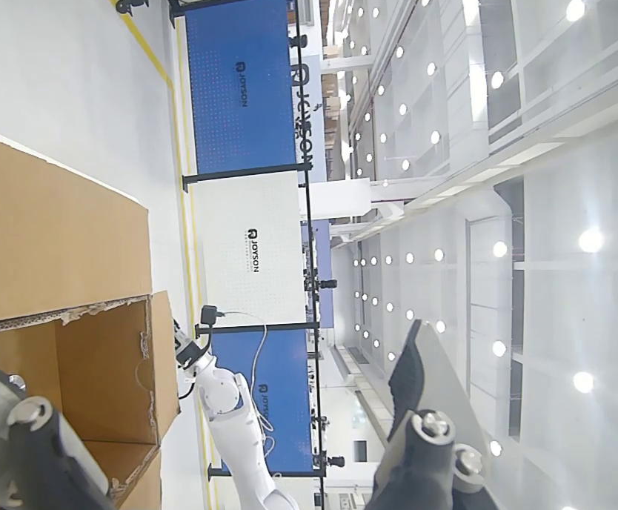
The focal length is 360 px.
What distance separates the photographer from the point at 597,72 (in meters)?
3.854

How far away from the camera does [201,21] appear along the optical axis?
3.227 m

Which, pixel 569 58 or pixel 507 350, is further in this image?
pixel 507 350

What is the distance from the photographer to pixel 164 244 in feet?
8.518

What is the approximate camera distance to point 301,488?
3.232 m

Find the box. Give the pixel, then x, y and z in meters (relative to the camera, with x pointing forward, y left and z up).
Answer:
(40, 239), at (0.227, 0.191, 0.015)

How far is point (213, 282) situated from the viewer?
3.189 metres

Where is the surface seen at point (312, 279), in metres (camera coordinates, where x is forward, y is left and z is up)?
(3.271, -0.030, -0.217)

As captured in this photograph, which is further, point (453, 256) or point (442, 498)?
point (453, 256)

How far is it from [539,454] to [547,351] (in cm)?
129.9

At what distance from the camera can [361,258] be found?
7513mm

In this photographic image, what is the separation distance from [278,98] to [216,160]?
0.729 metres

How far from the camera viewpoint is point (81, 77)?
167.1 cm

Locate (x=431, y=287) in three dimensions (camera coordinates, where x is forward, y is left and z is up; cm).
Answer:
(651.4, -208.4, -56.9)

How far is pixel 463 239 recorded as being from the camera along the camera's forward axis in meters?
5.861

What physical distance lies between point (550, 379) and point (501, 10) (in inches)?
176.64

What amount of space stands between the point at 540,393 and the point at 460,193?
2889 mm
